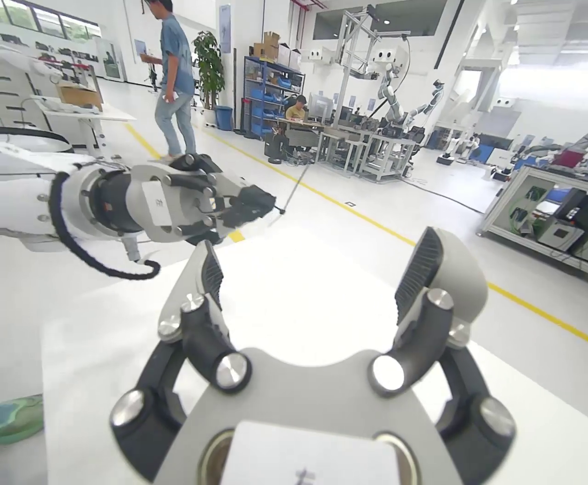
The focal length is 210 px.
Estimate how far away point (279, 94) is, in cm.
460.7
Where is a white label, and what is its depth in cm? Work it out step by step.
Location: (152, 189)
Endpoints: (150, 181), (163, 225)
Size in the image = √((163 - 150)² + (225 - 181)²) = 46 px
Real size ≈ 3.9 cm
Distance = focal length · real size / size in the image = 210 · 3.9 / 46 = 17.8 cm
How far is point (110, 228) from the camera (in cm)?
19.4
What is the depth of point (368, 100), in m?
4.811
